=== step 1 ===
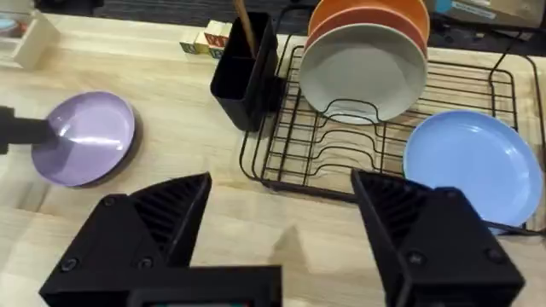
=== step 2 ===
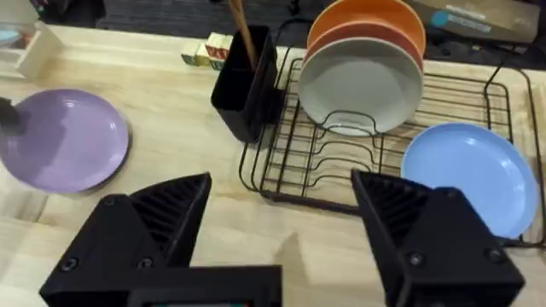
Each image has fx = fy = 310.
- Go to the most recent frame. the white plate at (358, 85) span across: 17.2cm
